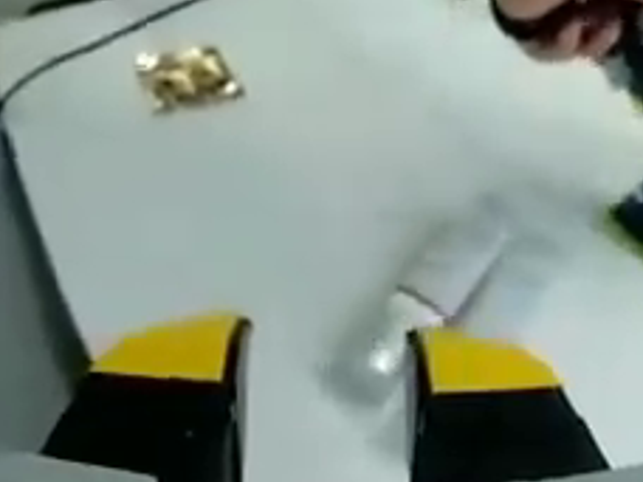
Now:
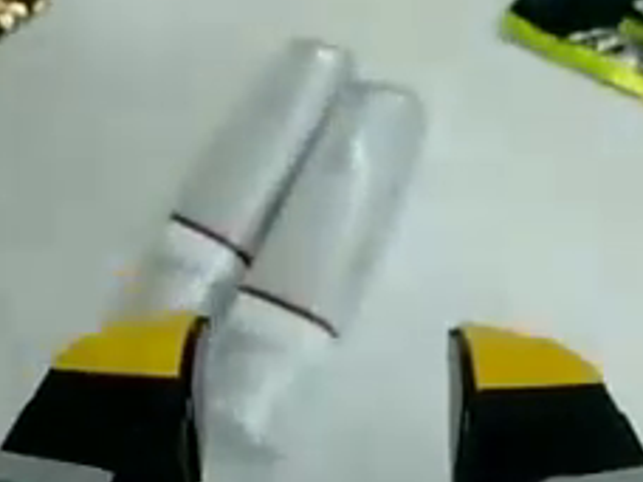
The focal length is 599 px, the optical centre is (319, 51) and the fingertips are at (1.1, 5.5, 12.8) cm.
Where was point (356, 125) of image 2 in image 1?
[490, 268]
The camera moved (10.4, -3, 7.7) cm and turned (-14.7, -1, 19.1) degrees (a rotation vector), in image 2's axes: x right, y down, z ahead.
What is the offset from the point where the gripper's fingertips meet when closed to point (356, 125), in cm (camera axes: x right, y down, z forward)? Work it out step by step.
Match in image 1: (490, 268)
Lens distortion: too large to triangulate
Depth by eye ≈ 19.0 cm
Right of the camera = (x - centre x) * depth / focal length = (356 - 319) * 19.0 / 599 = 1.2 cm
Down from the camera = (y - centre y) * depth / focal length = (125 - 51) * 19.0 / 599 = 2.3 cm
From the fingertips = (right, down, depth) - fingertips = (1.2, 2.3, 19.0) - (1.1, 5.5, 12.8) = (0.1, -3.2, 6.2) cm
Would the fingertips close on that exact spot? no
